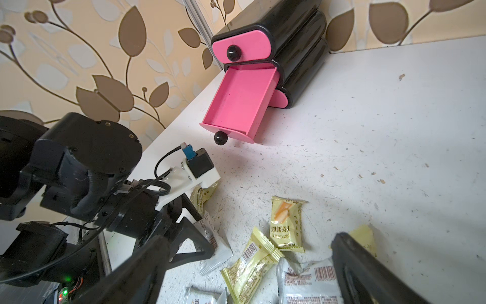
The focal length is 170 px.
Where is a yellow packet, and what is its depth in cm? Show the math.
Location: (286, 220)
Opposite edges: (270, 224), (301, 224)
Apparent span = 301 - 270 = 31 px
Physical span: about 4.3 cm
Distance from the camera = focal length * physical span / apparent span = 170 * 4.3 / 31 = 23.6 cm
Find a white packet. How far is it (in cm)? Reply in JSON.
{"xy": [223, 252], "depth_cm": 26.7}
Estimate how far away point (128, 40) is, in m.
0.586
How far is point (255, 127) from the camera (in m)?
0.350
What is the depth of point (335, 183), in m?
0.261
